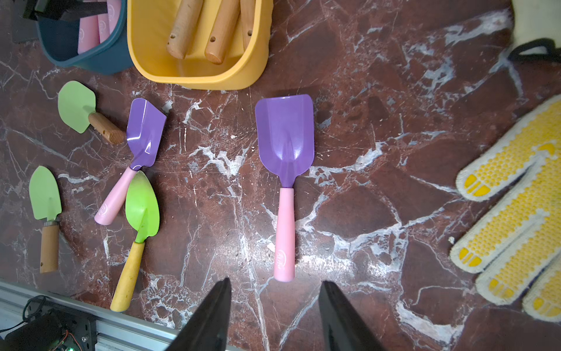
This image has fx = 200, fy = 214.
Which direction, left or right, aligns the end effector with the purple shovel located at (285,142)?
A. left
B. right
B. right

The yellow handle located at (128,276) right of the gripper?
A. Yes
B. No
B. No

how far ahead along the gripper direction is the purple shovel located at (285,142)
A. 5 in
B. 7 in
B. 7 in

wrist camera: gripper needs up or down to point at the purple shovel located at (285,142)?
A. up
B. down
A. up

Approach-axis distance from fingertips to the yellow handle located at (128,276), please.
A. 2 in
B. 3 in
C. 6 in
C. 6 in

